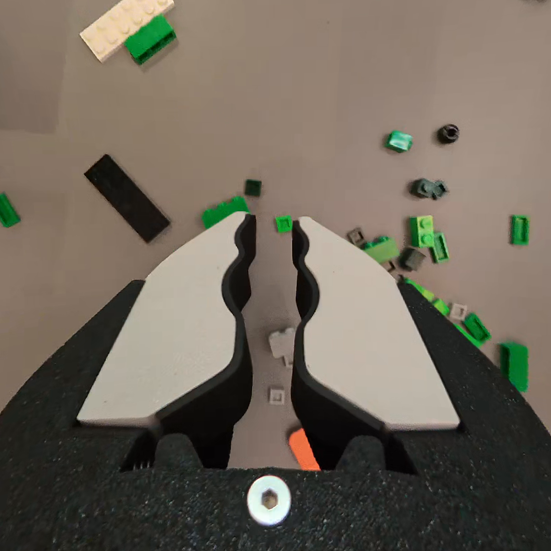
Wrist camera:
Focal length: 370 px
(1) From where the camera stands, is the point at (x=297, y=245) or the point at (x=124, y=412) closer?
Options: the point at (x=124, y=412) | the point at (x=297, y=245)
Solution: the point at (x=124, y=412)
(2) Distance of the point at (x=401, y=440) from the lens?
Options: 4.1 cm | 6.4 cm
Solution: 6.4 cm
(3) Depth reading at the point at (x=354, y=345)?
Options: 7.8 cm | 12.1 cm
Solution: 7.8 cm
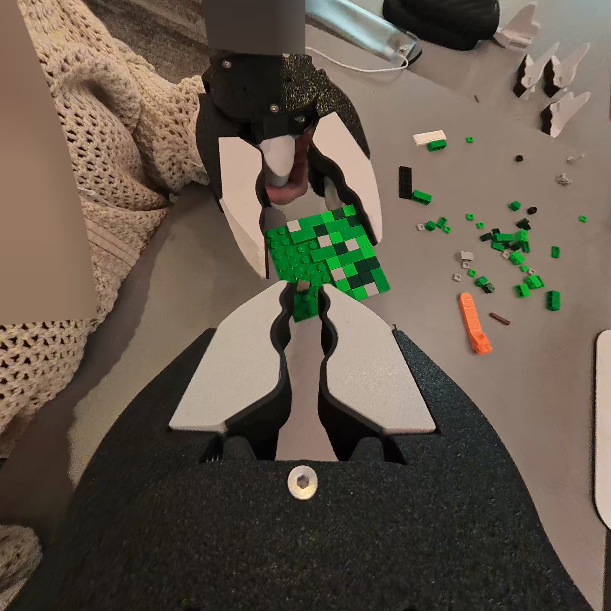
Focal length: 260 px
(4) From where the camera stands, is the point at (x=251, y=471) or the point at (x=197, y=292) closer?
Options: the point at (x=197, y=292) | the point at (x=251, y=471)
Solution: the point at (x=251, y=471)
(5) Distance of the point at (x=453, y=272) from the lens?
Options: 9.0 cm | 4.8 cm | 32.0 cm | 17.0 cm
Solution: 32.0 cm
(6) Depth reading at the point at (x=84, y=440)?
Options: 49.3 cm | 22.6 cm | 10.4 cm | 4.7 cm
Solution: 22.6 cm
